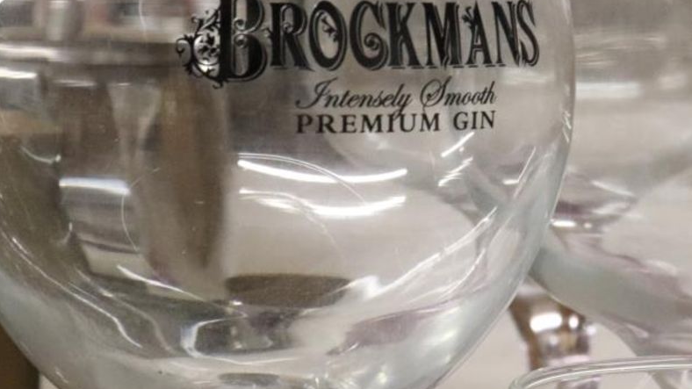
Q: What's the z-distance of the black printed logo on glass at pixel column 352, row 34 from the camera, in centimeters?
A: About 53.0 centimeters from the camera.
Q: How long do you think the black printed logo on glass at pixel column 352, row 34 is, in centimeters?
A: Around 5.9 centimeters long.
